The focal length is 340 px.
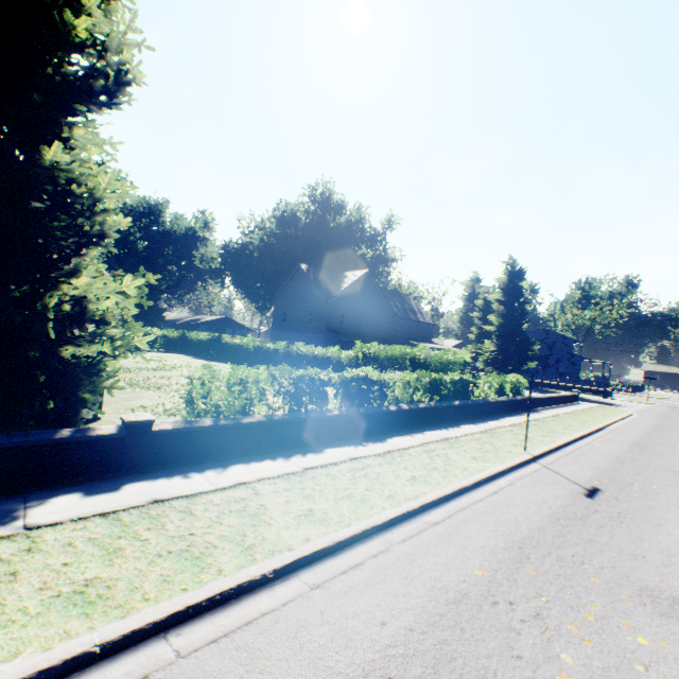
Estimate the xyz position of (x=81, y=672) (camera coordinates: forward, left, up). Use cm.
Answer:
(250, 190, -245)

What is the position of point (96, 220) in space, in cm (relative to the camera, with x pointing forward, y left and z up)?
(595, 426, 209)

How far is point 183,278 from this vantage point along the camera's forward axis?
225 ft

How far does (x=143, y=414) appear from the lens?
5.91m

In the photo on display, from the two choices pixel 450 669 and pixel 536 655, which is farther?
pixel 536 655

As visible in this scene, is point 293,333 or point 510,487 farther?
point 293,333

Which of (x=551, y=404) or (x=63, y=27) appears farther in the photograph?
(x=551, y=404)

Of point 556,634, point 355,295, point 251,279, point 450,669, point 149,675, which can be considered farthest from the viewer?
point 251,279

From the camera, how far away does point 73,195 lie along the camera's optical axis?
5.61 meters

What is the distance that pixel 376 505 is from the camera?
5.39 metres

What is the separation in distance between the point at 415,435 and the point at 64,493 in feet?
27.2

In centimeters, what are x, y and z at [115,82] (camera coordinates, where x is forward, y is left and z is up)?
(620, 410, 470)

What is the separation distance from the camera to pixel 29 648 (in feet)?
8.25

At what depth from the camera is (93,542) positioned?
12.4 ft

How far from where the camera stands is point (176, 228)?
61438mm

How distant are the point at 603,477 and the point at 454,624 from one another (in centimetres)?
741

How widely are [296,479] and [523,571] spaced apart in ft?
11.9

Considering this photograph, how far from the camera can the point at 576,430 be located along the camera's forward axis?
14.0 meters

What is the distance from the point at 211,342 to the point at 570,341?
65.9 metres

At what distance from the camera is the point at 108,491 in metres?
4.96

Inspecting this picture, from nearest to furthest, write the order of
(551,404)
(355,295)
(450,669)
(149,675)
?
1. (149,675)
2. (450,669)
3. (551,404)
4. (355,295)

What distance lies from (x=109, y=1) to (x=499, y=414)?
1813cm

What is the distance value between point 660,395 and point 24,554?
229 ft
